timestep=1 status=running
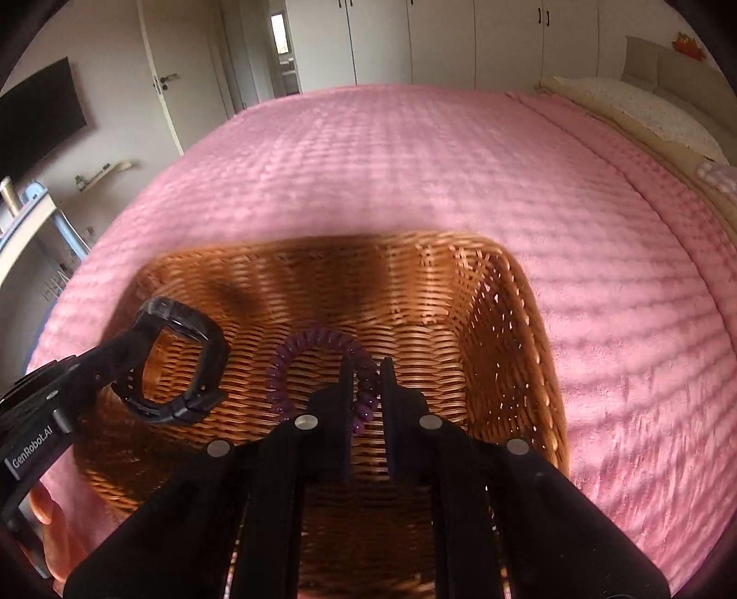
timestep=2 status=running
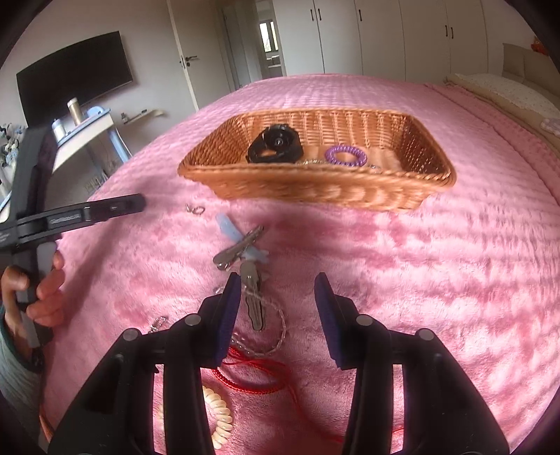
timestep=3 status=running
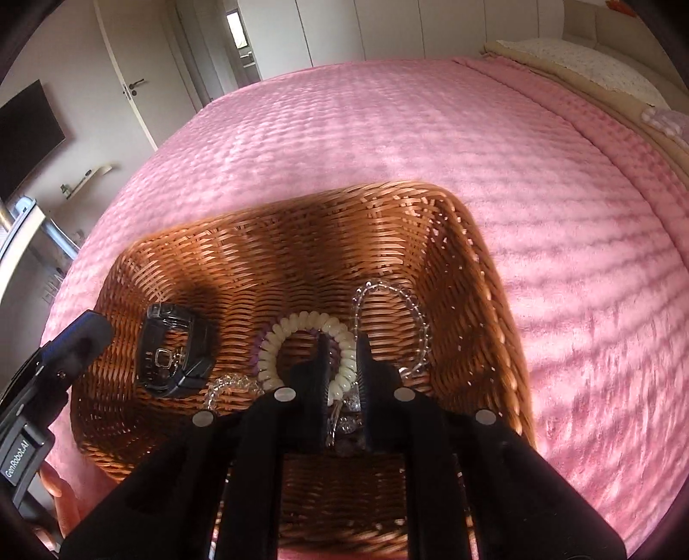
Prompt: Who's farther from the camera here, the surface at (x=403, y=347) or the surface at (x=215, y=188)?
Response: The surface at (x=215, y=188)

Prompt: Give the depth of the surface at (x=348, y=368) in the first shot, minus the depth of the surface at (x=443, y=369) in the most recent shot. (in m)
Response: -0.021m

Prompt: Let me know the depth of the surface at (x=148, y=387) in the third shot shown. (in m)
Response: 0.131m

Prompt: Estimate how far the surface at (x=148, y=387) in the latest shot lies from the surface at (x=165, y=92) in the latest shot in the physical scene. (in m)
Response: 2.578m

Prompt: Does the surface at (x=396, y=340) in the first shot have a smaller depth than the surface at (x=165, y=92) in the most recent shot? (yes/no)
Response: Yes

